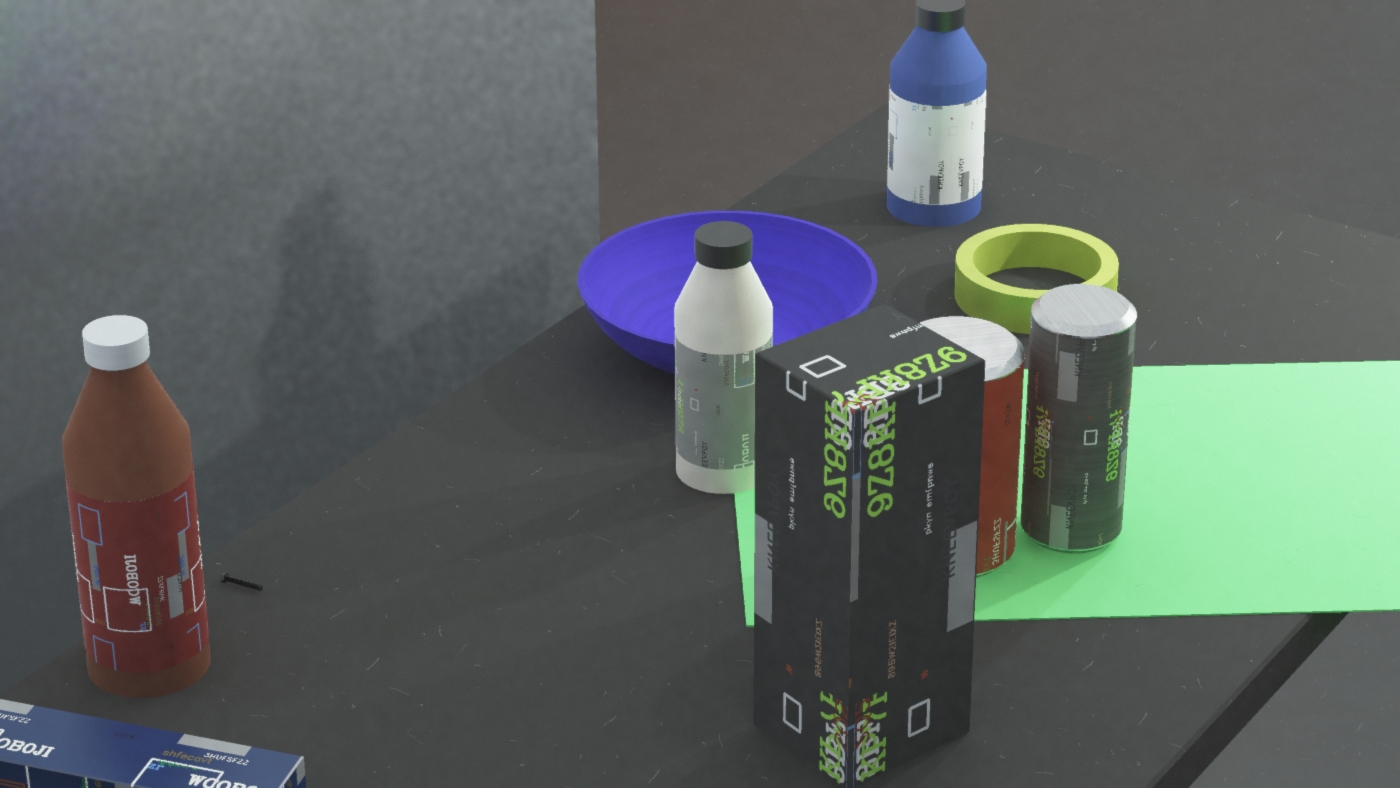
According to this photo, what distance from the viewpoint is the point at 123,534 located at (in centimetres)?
156.6

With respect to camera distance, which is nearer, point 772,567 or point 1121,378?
point 772,567

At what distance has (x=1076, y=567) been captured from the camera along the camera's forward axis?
1.709 metres

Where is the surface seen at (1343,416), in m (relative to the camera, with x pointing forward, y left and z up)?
(1.843, -0.357, -0.012)

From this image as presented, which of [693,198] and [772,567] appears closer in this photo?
[772,567]

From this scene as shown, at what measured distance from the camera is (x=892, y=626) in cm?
151.6

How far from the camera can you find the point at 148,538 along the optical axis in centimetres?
156.9

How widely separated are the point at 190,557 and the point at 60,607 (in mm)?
462

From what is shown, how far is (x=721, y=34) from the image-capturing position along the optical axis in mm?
4215

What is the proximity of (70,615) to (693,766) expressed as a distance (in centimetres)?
61.4

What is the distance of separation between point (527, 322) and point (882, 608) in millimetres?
910

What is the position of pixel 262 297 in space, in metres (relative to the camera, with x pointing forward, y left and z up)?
(2.112, 0.278, 0.061)

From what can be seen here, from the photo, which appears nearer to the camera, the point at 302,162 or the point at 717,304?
the point at 717,304

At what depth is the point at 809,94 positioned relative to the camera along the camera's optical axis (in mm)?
4054

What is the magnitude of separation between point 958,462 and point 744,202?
609mm

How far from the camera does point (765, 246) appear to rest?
196.3cm

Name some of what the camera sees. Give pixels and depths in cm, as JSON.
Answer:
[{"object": "bolt", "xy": [238, 581], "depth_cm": 169.6}, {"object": "bottle", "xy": [134, 521], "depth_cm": 156.3}]

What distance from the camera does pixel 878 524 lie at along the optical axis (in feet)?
4.860
